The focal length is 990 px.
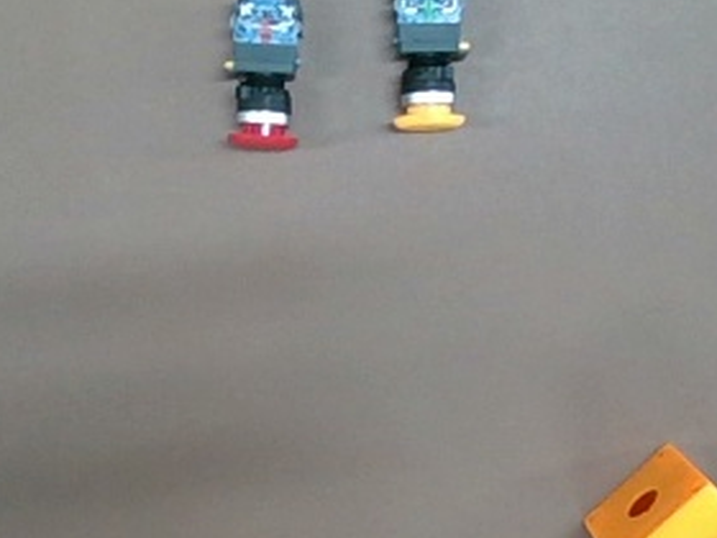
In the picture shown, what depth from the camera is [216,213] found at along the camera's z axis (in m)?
0.575

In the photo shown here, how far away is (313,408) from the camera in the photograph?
0.589 m

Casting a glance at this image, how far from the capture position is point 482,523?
0.599 m

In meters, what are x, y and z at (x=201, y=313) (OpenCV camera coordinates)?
(-0.092, 0.027, 0.582)

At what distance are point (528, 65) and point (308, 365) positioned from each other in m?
0.209

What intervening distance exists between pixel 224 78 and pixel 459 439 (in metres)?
0.248

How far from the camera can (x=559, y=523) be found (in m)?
0.599

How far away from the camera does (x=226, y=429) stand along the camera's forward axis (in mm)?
591

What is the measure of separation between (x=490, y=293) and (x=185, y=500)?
223 millimetres

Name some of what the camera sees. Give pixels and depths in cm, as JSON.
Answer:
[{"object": "red-capped button", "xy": [259, 70], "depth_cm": 53.8}, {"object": "orange-yellow cap", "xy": [426, 49], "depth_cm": 53.7}]

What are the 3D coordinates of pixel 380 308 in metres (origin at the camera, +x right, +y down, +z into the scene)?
(0.013, 0.024, 0.582)

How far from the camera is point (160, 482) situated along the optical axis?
1.952ft

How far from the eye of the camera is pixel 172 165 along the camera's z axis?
572mm

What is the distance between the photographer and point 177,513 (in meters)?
0.597

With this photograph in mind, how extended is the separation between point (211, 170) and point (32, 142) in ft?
0.332
